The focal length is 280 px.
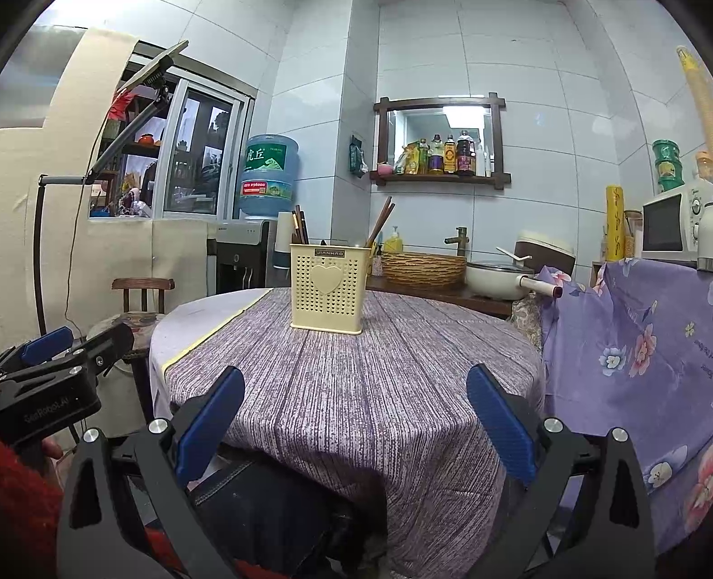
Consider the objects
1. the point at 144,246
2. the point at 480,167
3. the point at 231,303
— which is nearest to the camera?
the point at 231,303

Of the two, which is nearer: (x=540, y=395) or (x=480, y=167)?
(x=540, y=395)

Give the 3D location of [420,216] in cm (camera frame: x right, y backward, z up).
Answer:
(34.5, -144.4, 39.3)

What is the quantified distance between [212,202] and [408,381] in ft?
4.29

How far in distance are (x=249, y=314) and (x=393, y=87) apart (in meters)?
1.62

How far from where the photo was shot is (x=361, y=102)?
4.302 ft

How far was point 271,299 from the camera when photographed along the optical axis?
722mm

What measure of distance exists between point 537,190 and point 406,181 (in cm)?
72.7

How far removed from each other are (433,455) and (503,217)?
133.6 centimetres

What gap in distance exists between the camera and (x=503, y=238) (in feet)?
4.13

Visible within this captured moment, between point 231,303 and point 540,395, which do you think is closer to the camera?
point 540,395

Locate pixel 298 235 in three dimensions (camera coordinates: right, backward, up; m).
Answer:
(-0.115, -0.534, 0.106)

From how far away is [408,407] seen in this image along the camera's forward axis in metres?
0.27

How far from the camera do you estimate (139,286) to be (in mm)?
784

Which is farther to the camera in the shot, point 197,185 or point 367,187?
point 367,187

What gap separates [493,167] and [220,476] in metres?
1.54

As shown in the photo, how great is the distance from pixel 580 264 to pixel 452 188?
80.4 cm

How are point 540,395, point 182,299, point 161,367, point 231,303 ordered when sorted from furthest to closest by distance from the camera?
point 182,299, point 231,303, point 540,395, point 161,367

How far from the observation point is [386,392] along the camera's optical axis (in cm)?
29.6

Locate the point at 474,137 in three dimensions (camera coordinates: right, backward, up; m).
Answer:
(0.639, -1.246, 0.820)

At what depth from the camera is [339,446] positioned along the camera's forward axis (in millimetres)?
209

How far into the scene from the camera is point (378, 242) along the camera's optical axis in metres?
1.51

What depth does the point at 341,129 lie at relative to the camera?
118.3 cm
